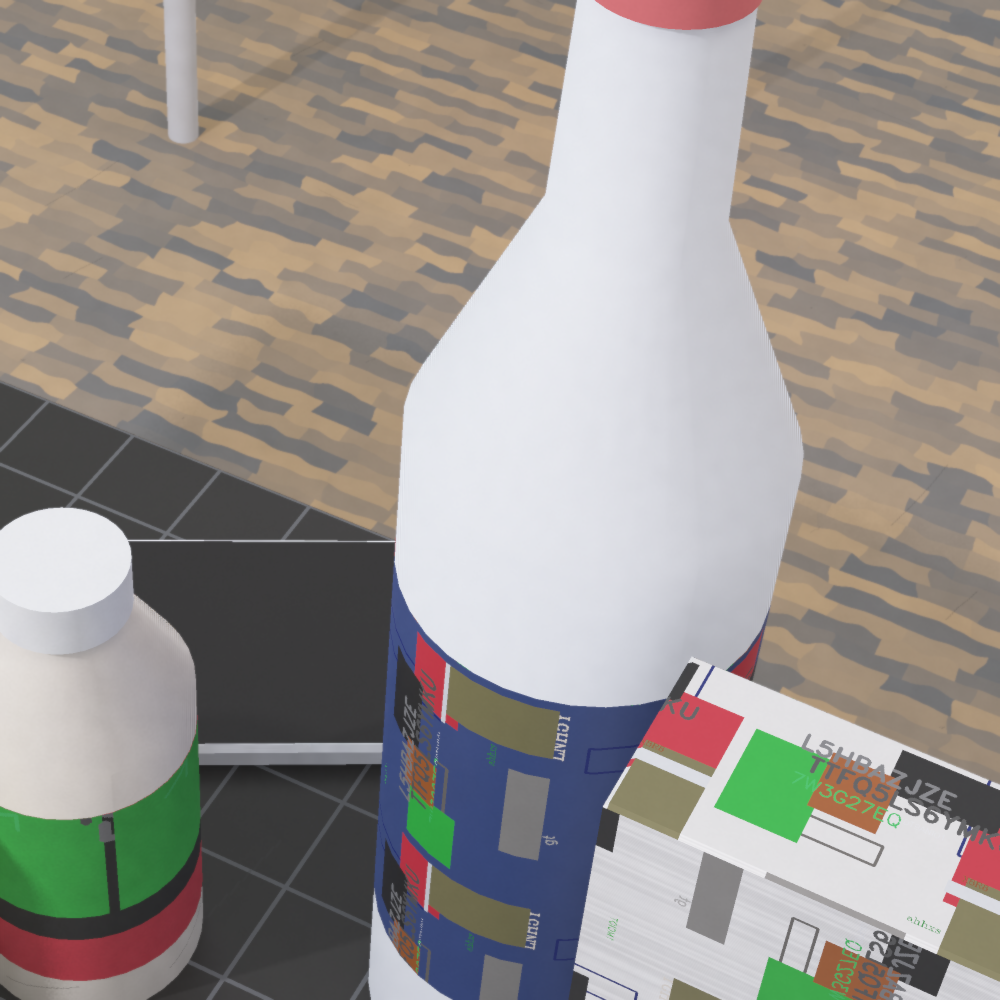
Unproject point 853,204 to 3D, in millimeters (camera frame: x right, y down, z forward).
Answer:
(330, -276, 2073)

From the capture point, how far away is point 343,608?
0.622m

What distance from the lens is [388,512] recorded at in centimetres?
174.0

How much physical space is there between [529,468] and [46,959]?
204 millimetres

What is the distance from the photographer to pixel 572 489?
0.388m

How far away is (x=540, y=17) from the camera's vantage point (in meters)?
2.257

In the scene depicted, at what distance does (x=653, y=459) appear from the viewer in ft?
1.265

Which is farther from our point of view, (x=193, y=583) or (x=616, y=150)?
(x=193, y=583)

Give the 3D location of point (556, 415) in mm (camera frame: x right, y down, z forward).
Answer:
(10, -15, 384)

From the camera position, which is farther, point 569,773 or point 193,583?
point 193,583

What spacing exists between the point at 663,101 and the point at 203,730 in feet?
0.943

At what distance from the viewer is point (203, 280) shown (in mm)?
1923

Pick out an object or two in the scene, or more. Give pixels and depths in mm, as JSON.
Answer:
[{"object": "bottle", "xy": [92, 770], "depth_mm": 471}]

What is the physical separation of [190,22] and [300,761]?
1486 mm

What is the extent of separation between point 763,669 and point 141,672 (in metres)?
1.214

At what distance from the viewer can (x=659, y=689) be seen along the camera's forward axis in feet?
1.373

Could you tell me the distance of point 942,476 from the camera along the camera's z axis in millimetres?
1818

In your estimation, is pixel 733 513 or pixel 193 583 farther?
pixel 193 583
